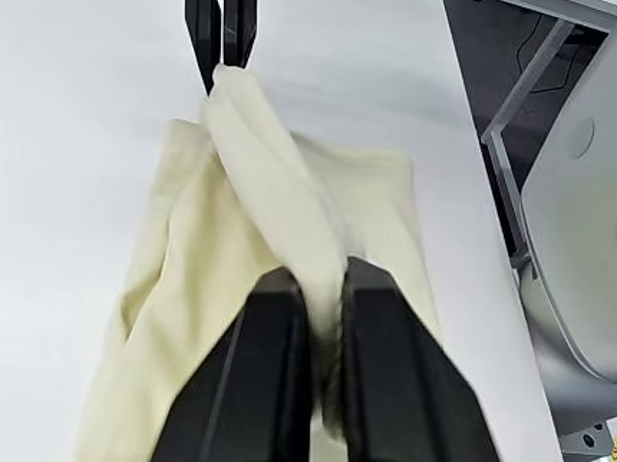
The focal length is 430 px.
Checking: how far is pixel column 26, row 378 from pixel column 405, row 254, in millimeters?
204 mm
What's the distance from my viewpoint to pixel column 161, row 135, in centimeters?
31.5 cm
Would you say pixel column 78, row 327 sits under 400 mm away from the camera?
yes
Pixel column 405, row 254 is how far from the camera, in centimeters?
27.4 cm
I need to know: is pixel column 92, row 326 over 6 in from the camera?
yes
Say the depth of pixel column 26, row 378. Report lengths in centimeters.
19.6 cm
